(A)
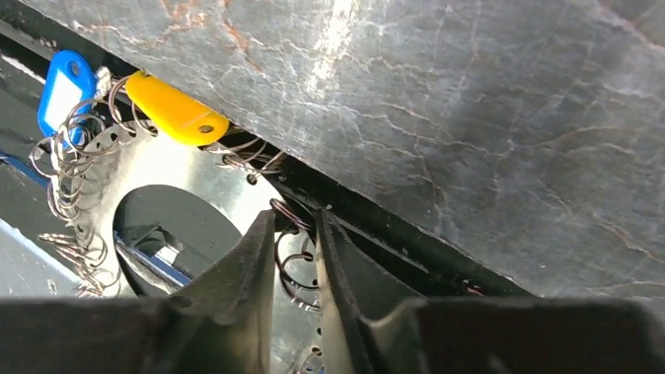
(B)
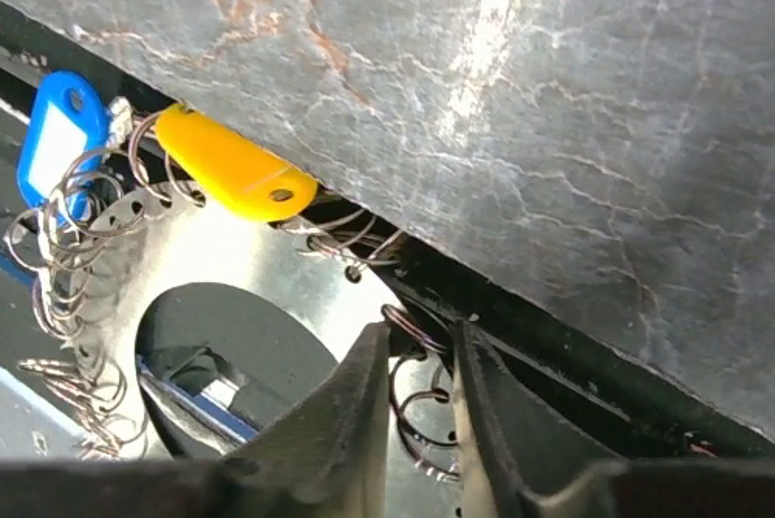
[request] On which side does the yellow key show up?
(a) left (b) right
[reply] (a) left
